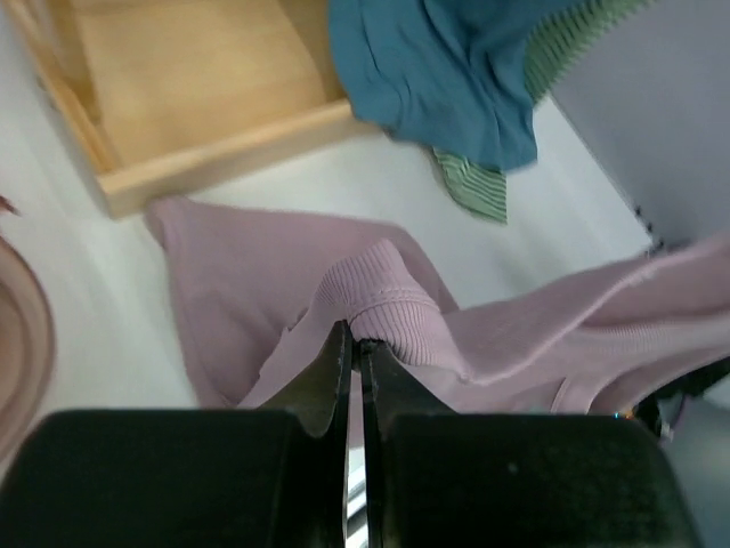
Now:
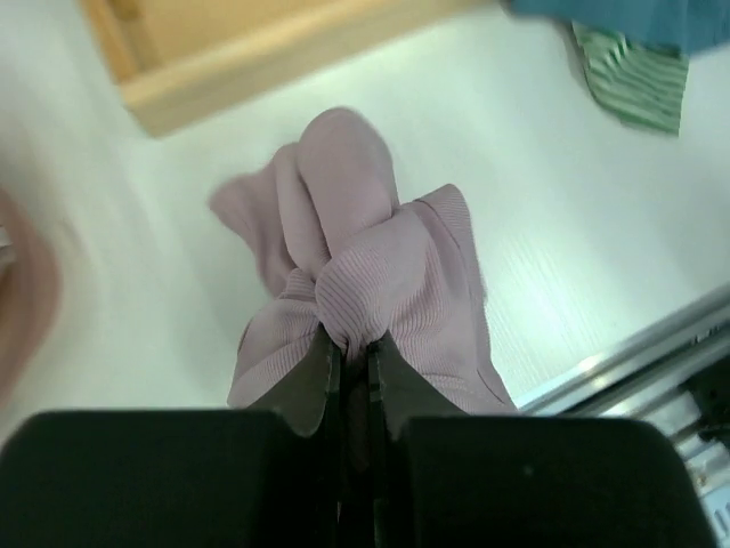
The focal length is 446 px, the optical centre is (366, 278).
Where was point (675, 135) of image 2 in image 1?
[505, 223]
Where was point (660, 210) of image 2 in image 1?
[503, 273]
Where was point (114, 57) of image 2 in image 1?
[94, 155]
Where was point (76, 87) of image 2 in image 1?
[37, 176]
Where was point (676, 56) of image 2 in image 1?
[498, 172]
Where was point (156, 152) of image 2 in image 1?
[116, 232]
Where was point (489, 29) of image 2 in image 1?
[378, 148]
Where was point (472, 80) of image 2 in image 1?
[370, 183]
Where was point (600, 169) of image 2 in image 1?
[462, 246]
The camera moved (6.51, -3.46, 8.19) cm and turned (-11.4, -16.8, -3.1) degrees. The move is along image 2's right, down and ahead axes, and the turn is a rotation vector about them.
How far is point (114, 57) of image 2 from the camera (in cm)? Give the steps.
Same point in image 1: (94, 155)
Lens distortion: small
Corrected for the turn = (94, 155) rotated by (11.4, 16.8, 3.1) degrees = (246, 64)
Disparity in x = 246 - 114 = 132 px
Pixels from centre = 246 - 366 = -120 px
Depth = (focal length * move right - pixels from centre * move ahead) / disparity = (446 * 6.51 - (-120) * 8.19) / 132 = (2903.46 - (-982.8)) / 132 = 3886.26 / 132 = 29.4 cm
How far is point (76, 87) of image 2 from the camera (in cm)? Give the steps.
Same point in image 1: (37, 176)
Lens distortion: small
Corrected for the turn = (37, 176) rotated by (11.4, 16.8, 3.1) degrees = (201, 87)
Disparity in x = 201 - 76 = 125 px
Pixels from centre = 201 - 366 = -165 px
Depth = (focal length * move right - pixels from centre * move ahead) / disparity = (446 * 6.51 - (-165) * 8.19) / 125 = (2903.46 - (-1351.35)) / 125 = 4254.81 / 125 = 34.0 cm
